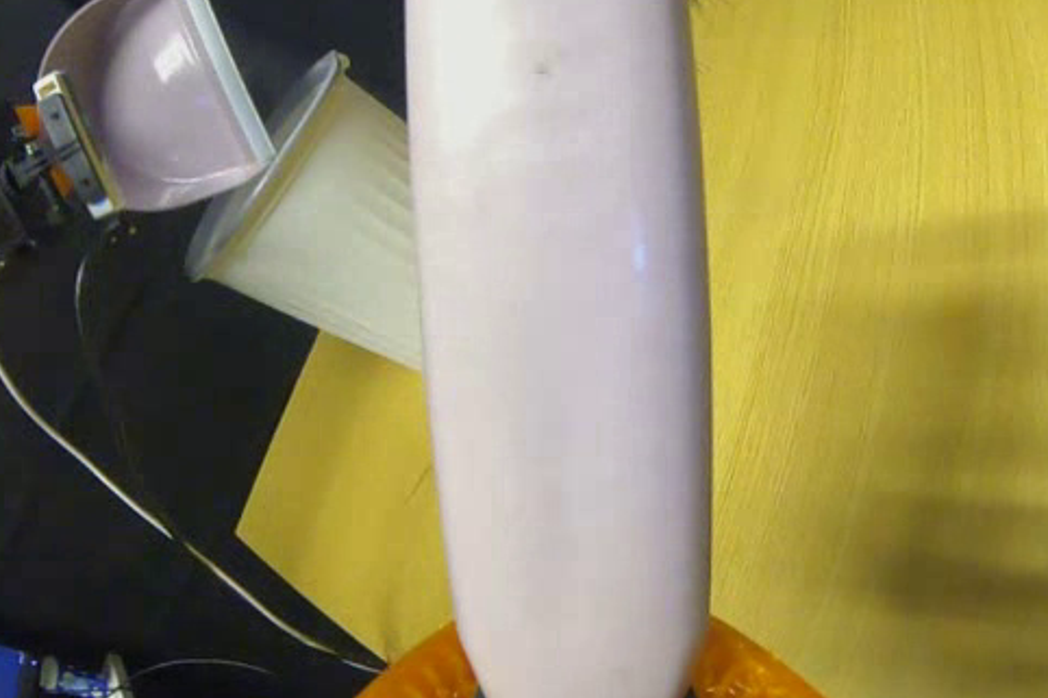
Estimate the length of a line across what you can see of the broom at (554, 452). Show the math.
Actual size ~ 3.7 cm
Edge pixels: (436, 460), (709, 443)
Size in pixels = sqrt((709 - 436)**2 + (460 - 443)**2) = 274 px
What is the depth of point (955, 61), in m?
0.392
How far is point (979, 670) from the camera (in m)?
0.231
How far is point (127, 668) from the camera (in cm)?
110.4
